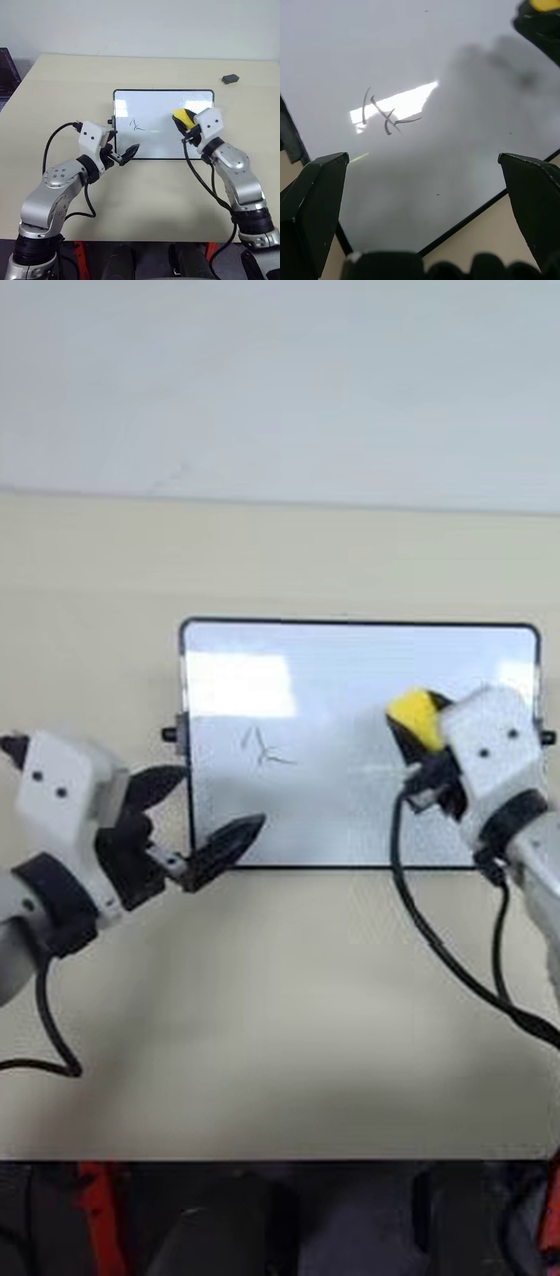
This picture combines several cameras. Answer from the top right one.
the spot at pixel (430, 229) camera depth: 6.1 inches
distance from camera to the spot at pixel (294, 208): 2.3 inches
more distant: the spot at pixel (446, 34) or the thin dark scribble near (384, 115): the spot at pixel (446, 34)
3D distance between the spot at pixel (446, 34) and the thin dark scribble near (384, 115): 3.5 inches
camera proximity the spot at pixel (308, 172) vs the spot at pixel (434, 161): the spot at pixel (308, 172)
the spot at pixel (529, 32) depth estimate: 6.2 inches
